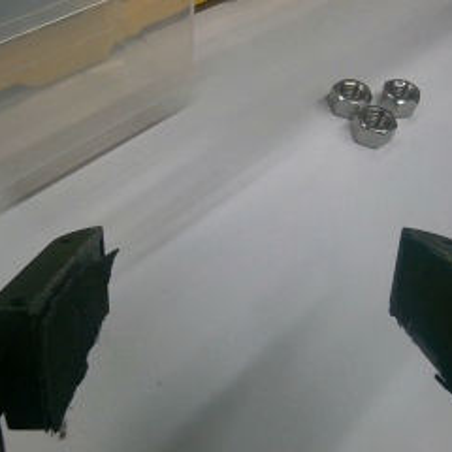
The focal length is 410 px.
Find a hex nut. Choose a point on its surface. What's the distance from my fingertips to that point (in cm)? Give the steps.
Where the fingertips would meet: pixel (249, 253), depth: about 11.4 cm
Hex nut: pixel (398, 100), depth: about 24.4 cm
Ahead = object depth - fingertip depth = 24.4 - 11.4 = 13.0 cm
Right of the fingertips: about 10.0 cm
Down from the fingertips: about -8.3 cm
Straight-line distance = sqrt(ahead^2 + right^2 + down^2) = sqrt(13.0^2 + 10.0^2 + (-8.3)^2) = 18.4 cm
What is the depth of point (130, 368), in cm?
16.3
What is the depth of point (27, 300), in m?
0.07
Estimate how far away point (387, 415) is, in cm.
15.6
